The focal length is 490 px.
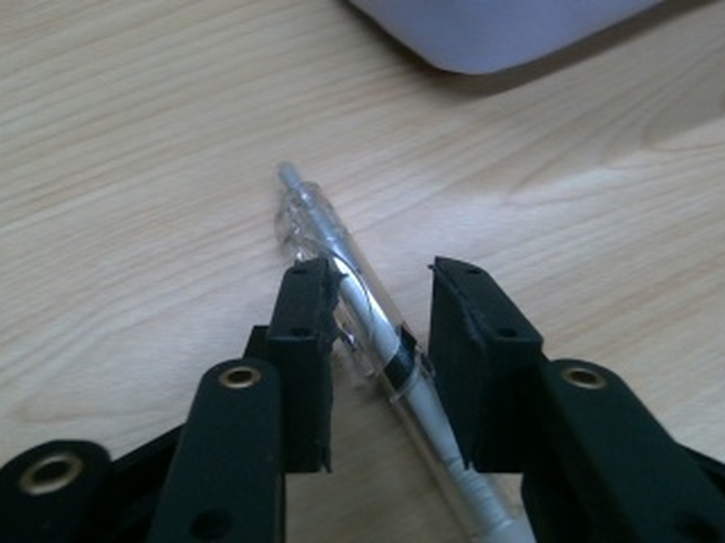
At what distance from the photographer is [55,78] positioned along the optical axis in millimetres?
154

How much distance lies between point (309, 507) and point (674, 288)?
101 millimetres

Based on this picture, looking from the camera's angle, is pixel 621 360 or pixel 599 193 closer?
pixel 621 360

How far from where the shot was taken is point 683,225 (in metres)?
0.133

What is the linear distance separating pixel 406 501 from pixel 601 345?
0.058 m

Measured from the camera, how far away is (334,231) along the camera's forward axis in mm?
107

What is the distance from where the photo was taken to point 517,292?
123mm

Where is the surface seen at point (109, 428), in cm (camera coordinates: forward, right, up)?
(10.5, -5.6, -3.5)

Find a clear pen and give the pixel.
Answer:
[352, 297]

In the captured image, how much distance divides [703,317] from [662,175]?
0.139 ft

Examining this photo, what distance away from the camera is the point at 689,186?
0.457 ft

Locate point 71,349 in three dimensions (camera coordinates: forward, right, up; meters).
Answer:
(0.113, -0.070, -0.019)

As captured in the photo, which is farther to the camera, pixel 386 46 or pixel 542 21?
pixel 386 46

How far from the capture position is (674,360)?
11.6 cm

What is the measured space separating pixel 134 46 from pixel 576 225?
15.0 cm

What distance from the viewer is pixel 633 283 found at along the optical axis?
125 millimetres

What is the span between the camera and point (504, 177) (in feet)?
0.456
